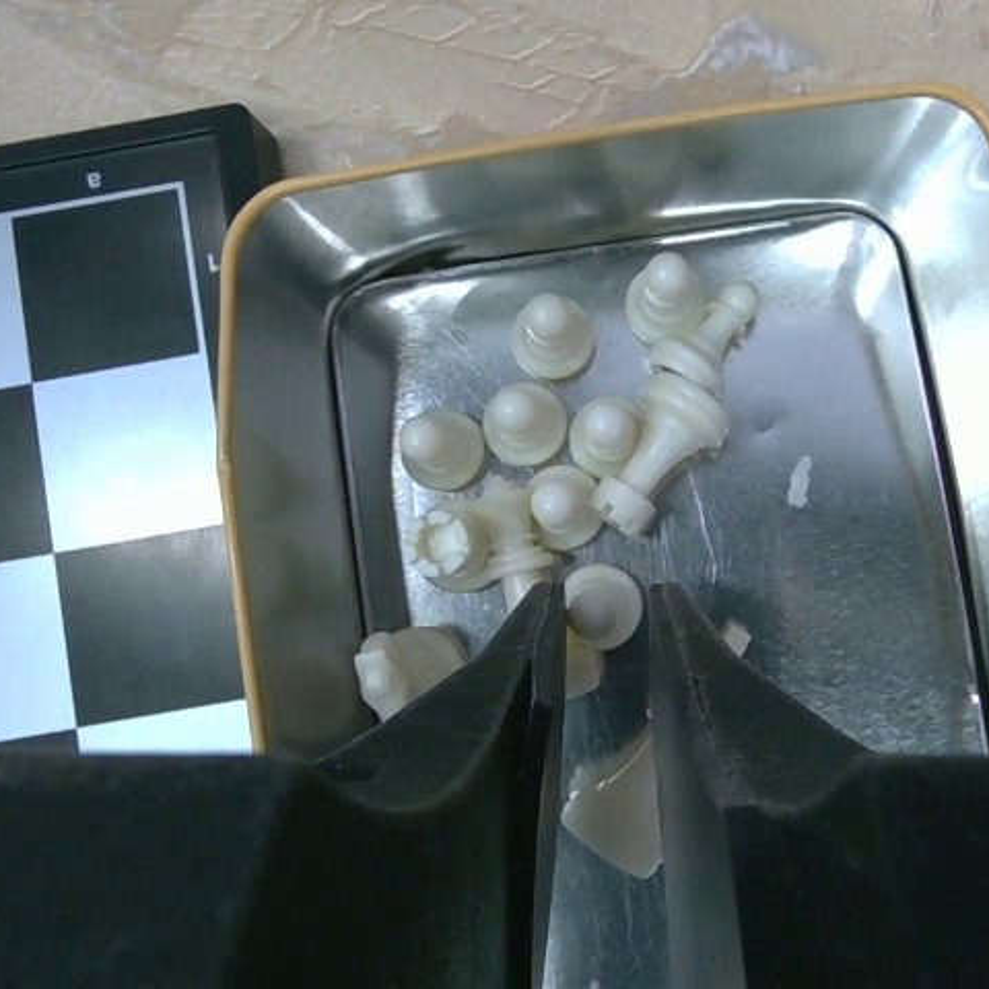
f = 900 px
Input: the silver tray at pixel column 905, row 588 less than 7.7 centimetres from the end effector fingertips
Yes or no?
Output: Yes
